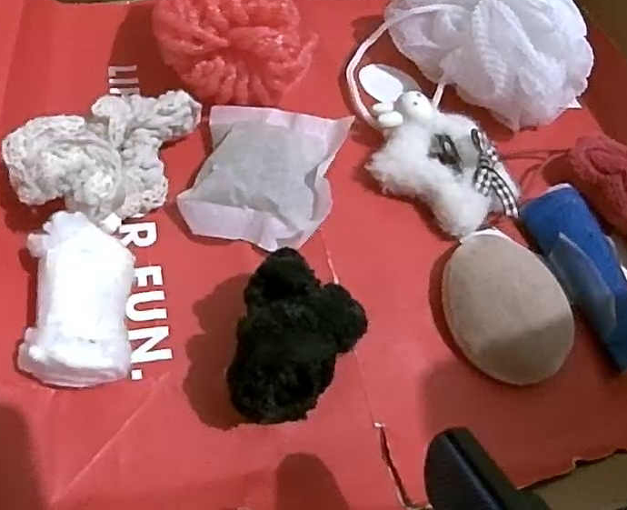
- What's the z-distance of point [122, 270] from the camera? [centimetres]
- 15.4 centimetres.
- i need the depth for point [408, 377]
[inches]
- About 6.7 inches from the camera.
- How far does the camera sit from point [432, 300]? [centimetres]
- Roughly 18.6 centimetres from the viewpoint.
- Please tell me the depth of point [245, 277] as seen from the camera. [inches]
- That's 7.0 inches.
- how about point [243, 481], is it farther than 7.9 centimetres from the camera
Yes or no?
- Yes
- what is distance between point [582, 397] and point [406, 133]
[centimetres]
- My estimate is 11.6 centimetres.
